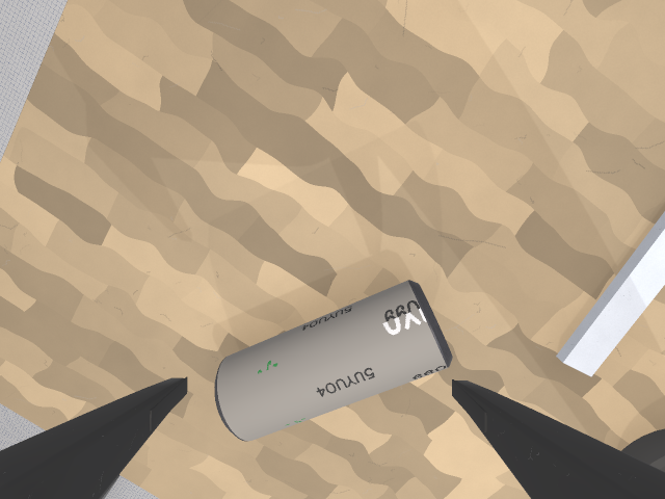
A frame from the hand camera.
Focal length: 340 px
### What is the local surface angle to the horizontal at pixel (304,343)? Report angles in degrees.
58°.

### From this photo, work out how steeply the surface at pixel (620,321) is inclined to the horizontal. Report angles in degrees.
0°.

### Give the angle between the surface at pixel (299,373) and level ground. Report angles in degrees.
26°.

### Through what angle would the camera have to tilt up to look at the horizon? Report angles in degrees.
76°.

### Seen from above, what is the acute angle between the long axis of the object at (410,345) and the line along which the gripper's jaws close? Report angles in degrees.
27°.

